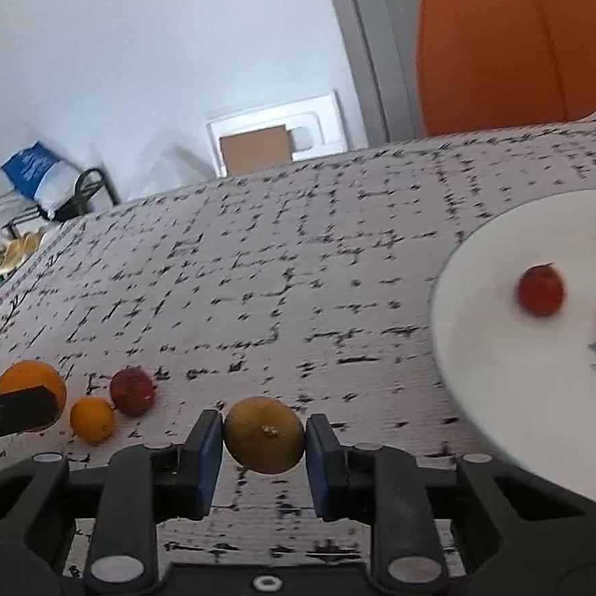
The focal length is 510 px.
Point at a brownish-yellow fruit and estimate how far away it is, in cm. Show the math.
Position in the image: (262, 432)
Edge pixels: (264, 397), (264, 473)
Apparent size = 473 - 397 = 76 px
True size ≈ 2.0 cm
Distance from the camera = focal length * true size / apparent size = 510 * 2.0 / 76 = 13.4 cm
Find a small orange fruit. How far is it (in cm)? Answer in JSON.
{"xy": [92, 419], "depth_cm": 24.6}
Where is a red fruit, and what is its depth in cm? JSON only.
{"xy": [542, 291], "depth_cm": 21.6}
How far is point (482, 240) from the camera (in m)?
0.237
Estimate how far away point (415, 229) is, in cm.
32.5
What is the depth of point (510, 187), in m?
0.337
